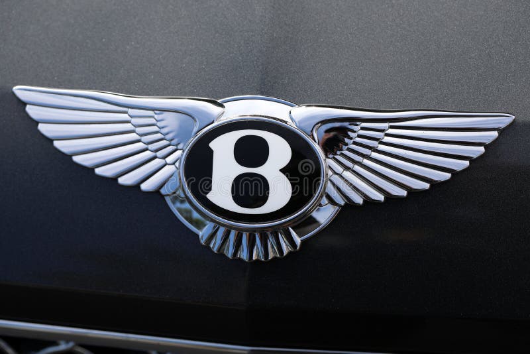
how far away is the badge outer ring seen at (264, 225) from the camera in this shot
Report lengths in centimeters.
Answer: 27.8 centimeters
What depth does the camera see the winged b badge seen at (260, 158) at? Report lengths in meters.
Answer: 0.277 meters
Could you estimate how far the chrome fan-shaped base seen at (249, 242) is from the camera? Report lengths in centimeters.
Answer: 28.3 centimeters
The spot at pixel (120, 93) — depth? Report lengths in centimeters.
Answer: 29.2 centimeters
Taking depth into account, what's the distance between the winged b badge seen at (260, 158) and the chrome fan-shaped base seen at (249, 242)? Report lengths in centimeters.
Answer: 3.8 centimeters
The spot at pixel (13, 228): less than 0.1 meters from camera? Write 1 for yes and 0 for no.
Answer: 0
